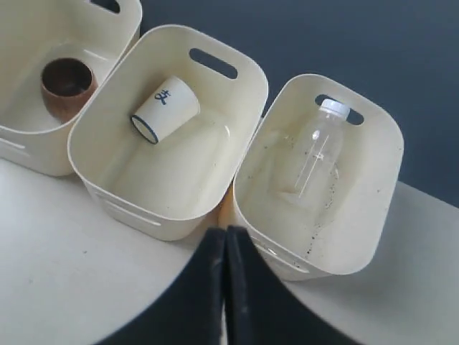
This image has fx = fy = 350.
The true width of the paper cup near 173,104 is 0.061 m.
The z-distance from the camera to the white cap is 0.491 m.
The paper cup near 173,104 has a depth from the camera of 0.511 m.
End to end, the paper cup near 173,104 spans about 0.099 m.
